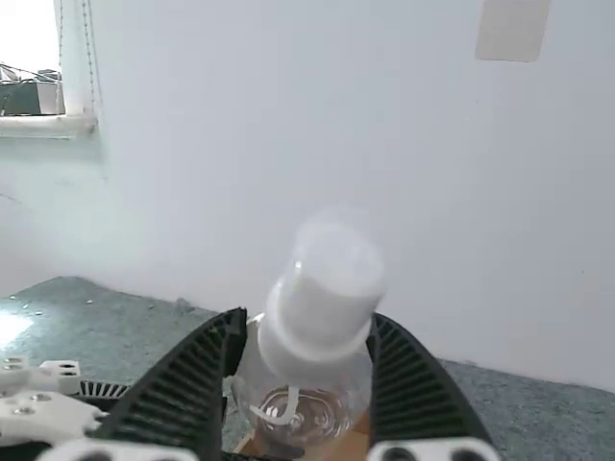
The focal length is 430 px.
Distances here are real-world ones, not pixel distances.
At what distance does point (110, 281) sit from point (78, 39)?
15.17 inches

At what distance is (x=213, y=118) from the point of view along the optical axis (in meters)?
0.588

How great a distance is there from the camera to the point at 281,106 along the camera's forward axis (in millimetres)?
547

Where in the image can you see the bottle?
(298,404)

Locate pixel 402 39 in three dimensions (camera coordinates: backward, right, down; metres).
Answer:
(-0.476, 0.093, -0.210)

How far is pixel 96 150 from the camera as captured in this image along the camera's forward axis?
2.242 feet

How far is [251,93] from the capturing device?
55.8 centimetres

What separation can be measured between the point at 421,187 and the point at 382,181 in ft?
0.151

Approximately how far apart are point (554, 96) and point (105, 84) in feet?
1.952

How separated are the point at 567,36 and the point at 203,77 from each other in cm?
42.5

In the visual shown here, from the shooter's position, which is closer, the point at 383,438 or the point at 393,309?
the point at 383,438

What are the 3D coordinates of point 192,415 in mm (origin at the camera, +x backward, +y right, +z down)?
(-84, -24, 35)

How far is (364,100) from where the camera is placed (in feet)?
1.661

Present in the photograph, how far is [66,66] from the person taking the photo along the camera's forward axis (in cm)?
66.0

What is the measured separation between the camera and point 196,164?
2.029 ft

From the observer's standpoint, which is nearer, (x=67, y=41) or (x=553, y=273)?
(x=553, y=273)

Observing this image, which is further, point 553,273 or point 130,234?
point 130,234

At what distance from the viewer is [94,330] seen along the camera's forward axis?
612mm
